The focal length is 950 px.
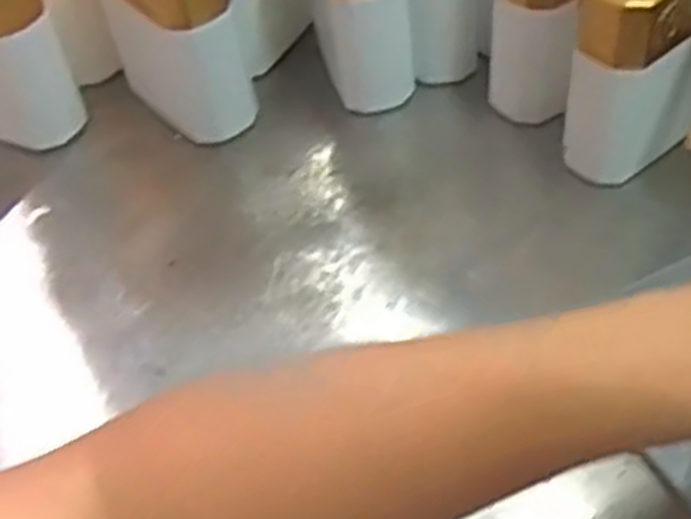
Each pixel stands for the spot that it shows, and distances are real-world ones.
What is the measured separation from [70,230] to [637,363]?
1.440 feet

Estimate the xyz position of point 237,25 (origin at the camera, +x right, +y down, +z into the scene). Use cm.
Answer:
(-6.8, -14.8, 62.6)

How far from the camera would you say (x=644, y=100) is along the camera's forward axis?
572mm

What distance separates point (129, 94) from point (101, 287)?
166 millimetres

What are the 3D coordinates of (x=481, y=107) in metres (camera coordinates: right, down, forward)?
(0.097, -0.108, 0.677)

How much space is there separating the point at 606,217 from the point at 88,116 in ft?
1.143

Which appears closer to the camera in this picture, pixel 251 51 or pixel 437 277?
pixel 437 277

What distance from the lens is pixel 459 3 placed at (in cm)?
64.4

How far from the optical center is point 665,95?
1.909 feet

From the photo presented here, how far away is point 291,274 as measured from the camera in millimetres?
580

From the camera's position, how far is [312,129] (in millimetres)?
676

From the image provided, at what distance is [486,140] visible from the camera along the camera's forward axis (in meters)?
0.658

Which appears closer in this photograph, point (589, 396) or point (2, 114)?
point (589, 396)

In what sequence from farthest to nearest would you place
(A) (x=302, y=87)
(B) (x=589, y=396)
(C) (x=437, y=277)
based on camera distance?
(A) (x=302, y=87) → (C) (x=437, y=277) → (B) (x=589, y=396)

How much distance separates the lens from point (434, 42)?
0.655 metres

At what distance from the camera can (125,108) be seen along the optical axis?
68.6 cm

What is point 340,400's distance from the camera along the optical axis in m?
0.265

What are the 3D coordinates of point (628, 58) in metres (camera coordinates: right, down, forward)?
(0.162, -0.116, 0.540)

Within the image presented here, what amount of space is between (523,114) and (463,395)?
41.5 cm

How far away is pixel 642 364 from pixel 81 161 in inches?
18.93

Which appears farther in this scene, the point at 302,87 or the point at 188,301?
the point at 302,87

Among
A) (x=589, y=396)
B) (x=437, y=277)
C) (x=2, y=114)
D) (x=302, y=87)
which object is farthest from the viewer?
(x=302, y=87)

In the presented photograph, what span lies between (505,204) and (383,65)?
0.420 ft
